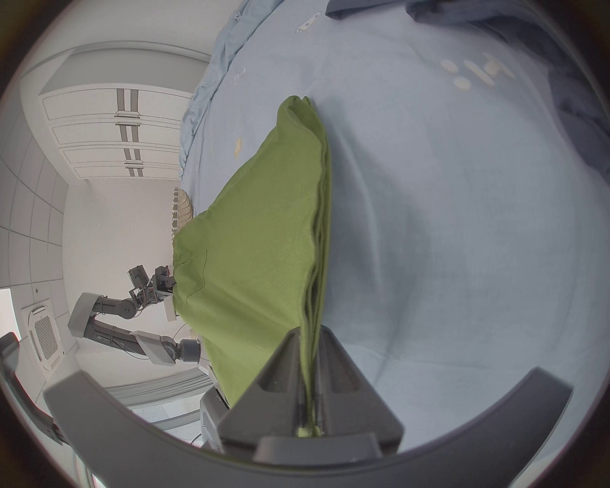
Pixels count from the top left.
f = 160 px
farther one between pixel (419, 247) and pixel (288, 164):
pixel (288, 164)
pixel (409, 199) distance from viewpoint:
8 cm
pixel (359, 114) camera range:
10 cm
